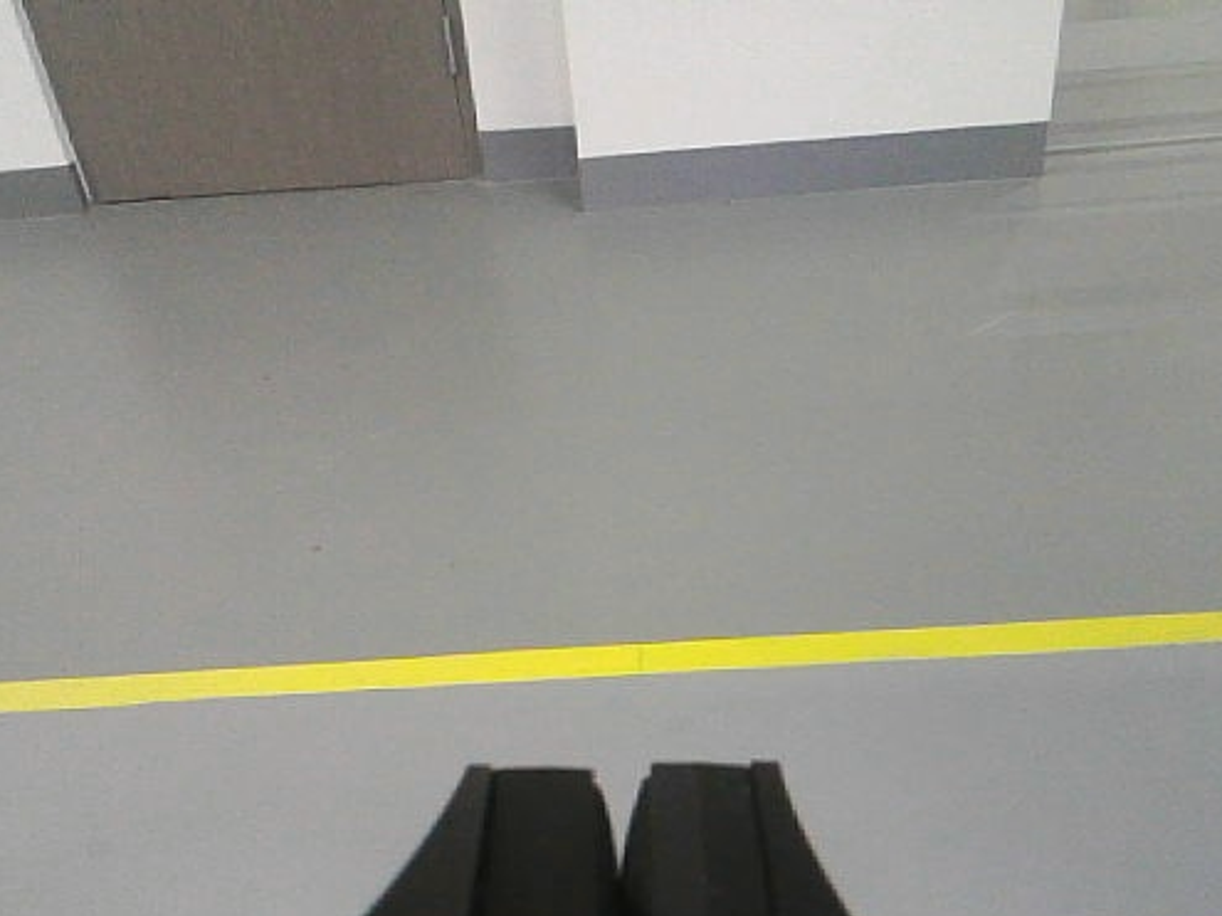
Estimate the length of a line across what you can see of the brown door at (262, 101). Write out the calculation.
Actual size ~ 95.0 cm
Endpoints: (55, 101), (472, 101)
Size in the image = 472 - 55 = 417 px
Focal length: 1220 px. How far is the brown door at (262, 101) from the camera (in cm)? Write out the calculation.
Depth = focal length * actual size / size in the image = 1220 * 95.0 / 417 = 277.9 cm
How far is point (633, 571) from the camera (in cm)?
160.5
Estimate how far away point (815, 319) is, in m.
2.129
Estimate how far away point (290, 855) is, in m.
1.267
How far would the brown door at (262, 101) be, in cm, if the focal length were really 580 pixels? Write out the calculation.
Depth = focal length * actual size / size in the image = 580 * 95.0 / 417 = 132.1 cm
